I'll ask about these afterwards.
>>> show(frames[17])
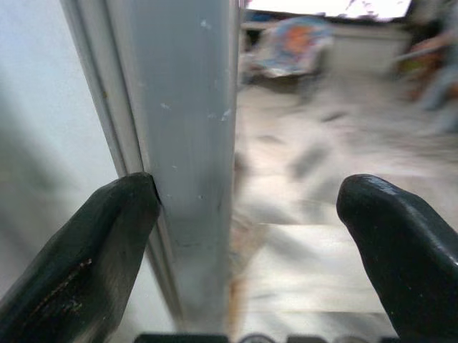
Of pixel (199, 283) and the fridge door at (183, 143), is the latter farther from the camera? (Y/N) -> N
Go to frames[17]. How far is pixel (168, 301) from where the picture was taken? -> 16.2 centimetres
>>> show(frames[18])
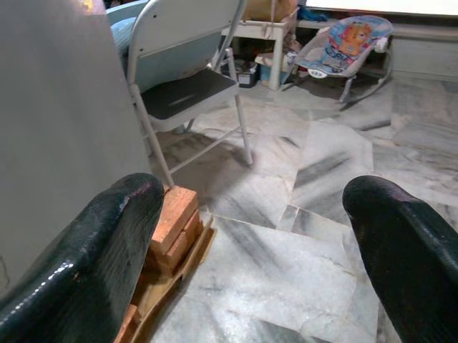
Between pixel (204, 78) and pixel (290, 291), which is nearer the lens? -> pixel (290, 291)
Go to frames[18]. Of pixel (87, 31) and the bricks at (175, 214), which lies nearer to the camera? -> pixel (87, 31)
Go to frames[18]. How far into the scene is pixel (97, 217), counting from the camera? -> 6.6 centimetres
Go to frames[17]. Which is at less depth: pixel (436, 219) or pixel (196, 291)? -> pixel (436, 219)
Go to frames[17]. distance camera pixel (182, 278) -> 14.3 centimetres
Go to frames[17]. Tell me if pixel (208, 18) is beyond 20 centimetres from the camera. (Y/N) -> N
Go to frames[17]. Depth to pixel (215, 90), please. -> 7.8 centimetres
